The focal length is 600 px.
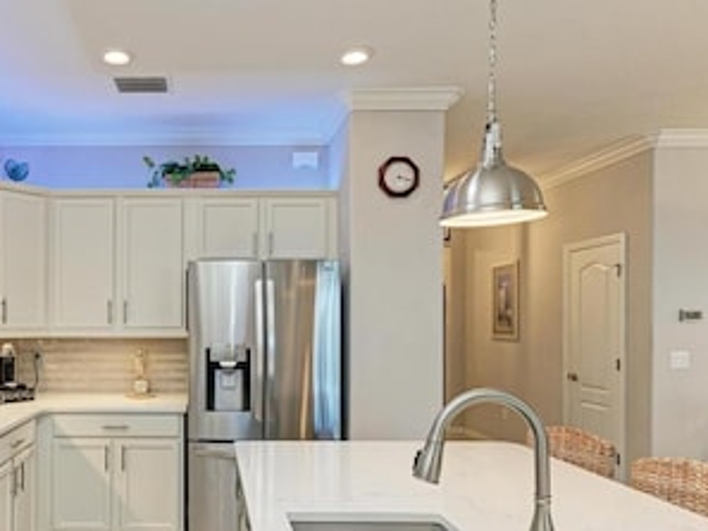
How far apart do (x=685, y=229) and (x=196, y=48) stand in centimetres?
376

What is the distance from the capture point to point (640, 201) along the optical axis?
514cm

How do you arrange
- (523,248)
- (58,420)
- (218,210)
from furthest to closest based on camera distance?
(523,248), (218,210), (58,420)

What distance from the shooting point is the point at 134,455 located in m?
3.31

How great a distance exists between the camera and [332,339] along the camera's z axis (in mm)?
3506

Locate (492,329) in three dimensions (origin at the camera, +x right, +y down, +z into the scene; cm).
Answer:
(140, 75, 718)

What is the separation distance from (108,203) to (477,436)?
5120 mm

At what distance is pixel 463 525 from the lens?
1.57 m

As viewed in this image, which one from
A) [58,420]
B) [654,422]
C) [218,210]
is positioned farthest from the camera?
[654,422]

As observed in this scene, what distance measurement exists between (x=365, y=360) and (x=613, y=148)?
288 centimetres

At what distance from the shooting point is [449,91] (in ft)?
12.3

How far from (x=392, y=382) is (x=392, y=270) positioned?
0.65 metres

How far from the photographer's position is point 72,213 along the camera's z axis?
3.68 metres

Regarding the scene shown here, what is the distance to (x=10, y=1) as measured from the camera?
235 centimetres

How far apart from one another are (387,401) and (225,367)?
3.16 ft

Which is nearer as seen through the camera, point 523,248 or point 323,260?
point 323,260

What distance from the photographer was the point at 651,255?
4.98 meters

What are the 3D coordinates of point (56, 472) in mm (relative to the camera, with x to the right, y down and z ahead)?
(-1755, 1232, 3173)

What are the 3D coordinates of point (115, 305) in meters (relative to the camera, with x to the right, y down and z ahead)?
(-1.57, 0.26, 3.70)

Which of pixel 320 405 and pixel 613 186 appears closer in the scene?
pixel 320 405

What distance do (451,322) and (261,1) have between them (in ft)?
18.9

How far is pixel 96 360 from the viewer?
3904 mm

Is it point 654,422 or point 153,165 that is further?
point 654,422
